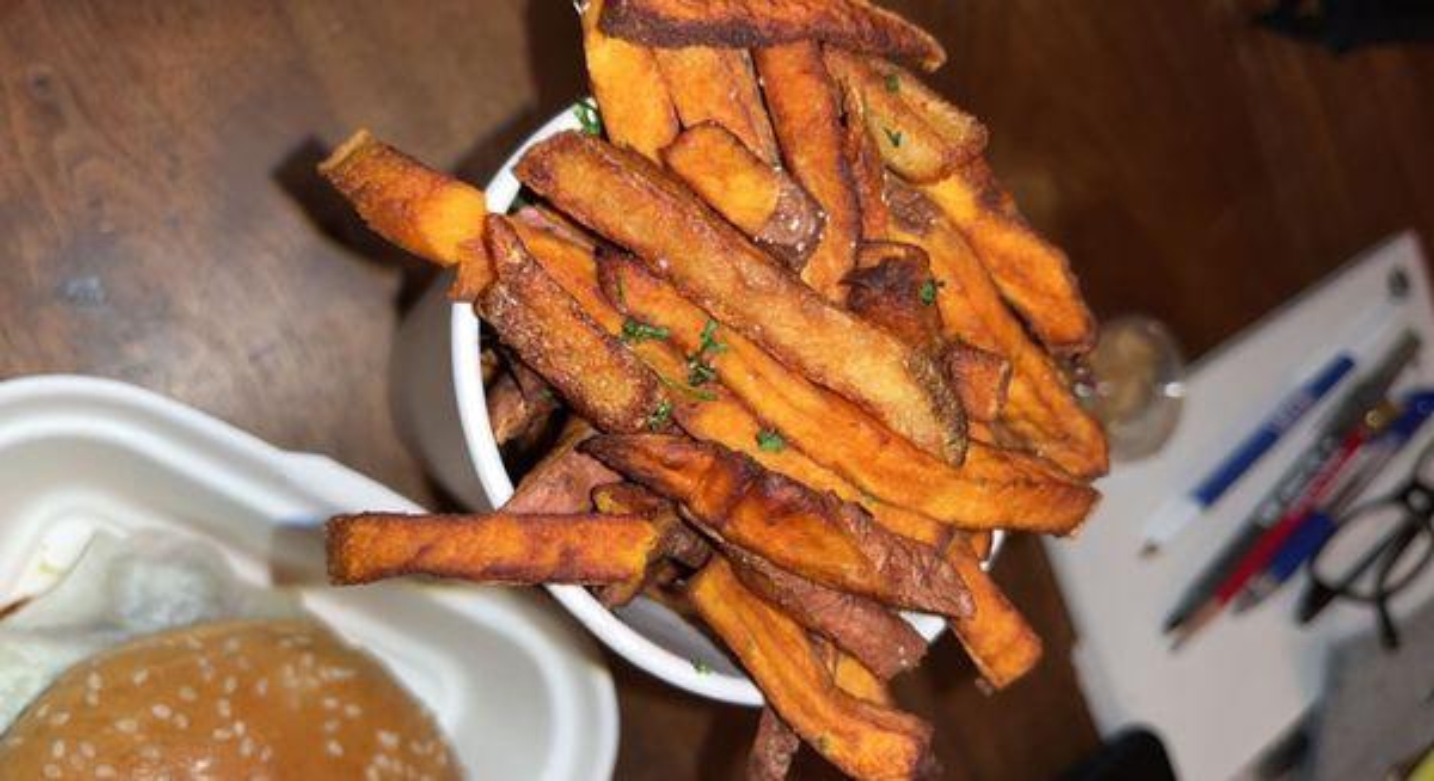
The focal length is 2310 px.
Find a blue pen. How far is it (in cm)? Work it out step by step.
Pixel: (1243, 454)
Endpoints: (1141, 550), (1351, 357)
Size in pixels = sqrt((1351 - 1141)**2 + (550 - 357)**2) = 285 px
Real size ~ 13.0 cm
Distance from the camera = focal length * real size / size in pixels = 2310 * 13.0 / 285 = 105.4 cm
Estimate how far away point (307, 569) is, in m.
0.784
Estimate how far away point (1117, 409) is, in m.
0.998
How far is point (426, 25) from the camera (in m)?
0.810
